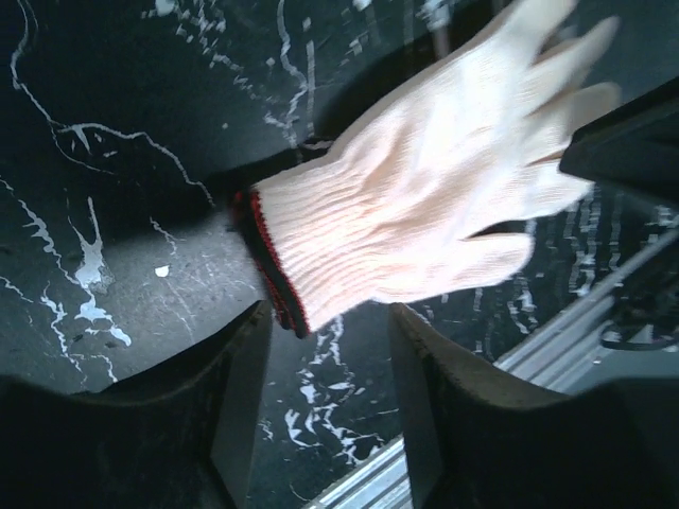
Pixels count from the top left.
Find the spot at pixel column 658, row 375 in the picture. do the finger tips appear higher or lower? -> higher
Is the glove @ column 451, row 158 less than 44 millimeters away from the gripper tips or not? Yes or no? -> no
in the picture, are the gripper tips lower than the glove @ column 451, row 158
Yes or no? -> yes
